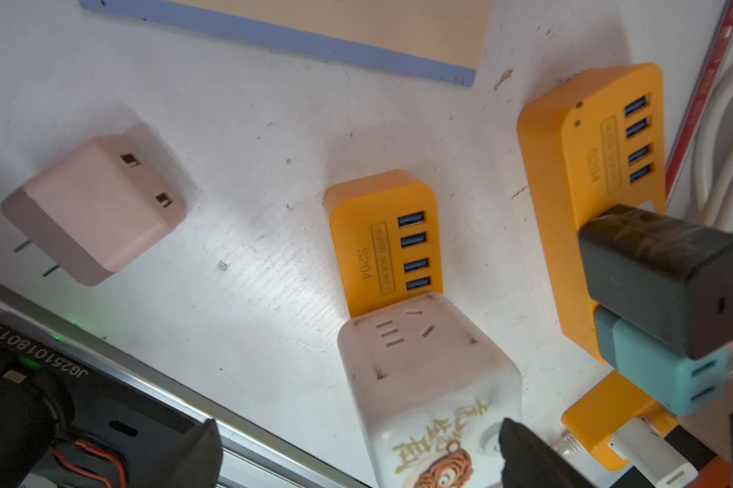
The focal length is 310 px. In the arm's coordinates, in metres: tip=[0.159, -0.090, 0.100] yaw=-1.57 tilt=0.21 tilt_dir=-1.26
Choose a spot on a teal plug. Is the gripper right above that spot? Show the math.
Teal plug: pixel (684, 382)
Spot straight below the gripper: (342, 374)
Offset right in the picture ≈ 0.159 m
Offset up in the picture ≈ -0.021 m
Picture right, in the arm's axes = (cos(yaw), sin(yaw)) = (cos(-1.57), sin(-1.57)) = (0.001, -1.000)
Picture up, in the arm's axes = (-sin(yaw), cos(yaw)) = (1.000, 0.001)
Move = offset right × picture right + offset up × picture up = 0.159 × (0.001, -1.000) + (-0.021) × (1.000, 0.001) = (-0.021, -0.159) m
Target = tip + move = (0.159, -0.090) + (-0.021, -0.159) = (0.138, -0.249) m
Distance to move = √((-0.021)² + (-0.159)²) = 0.160 m
Lined up (within 0.02 m)? 0.160 ≥ 0.02, so no
